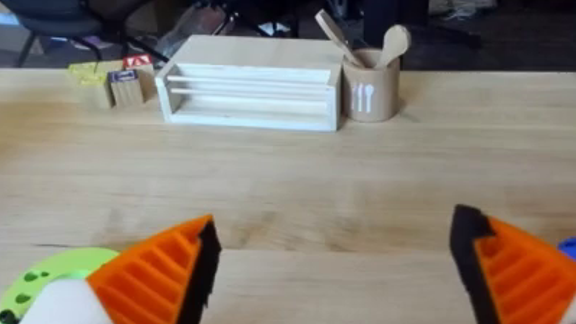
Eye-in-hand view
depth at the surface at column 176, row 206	0.468 m
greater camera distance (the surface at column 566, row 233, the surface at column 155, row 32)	the surface at column 155, row 32
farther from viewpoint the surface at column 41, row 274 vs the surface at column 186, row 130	the surface at column 186, row 130
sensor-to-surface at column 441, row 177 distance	0.479 m
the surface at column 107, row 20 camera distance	2.233 m
